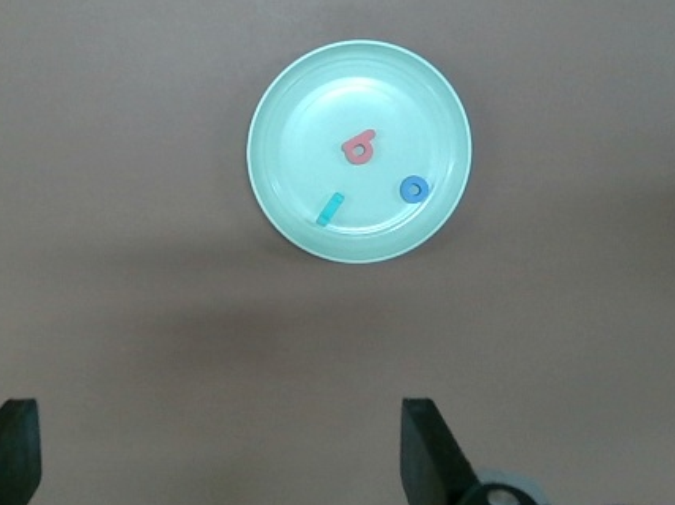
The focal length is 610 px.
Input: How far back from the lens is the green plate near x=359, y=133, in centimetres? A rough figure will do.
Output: 56
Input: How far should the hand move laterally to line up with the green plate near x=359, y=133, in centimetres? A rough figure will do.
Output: 10 right
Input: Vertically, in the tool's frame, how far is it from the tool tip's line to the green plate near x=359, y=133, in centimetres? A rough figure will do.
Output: 7 up
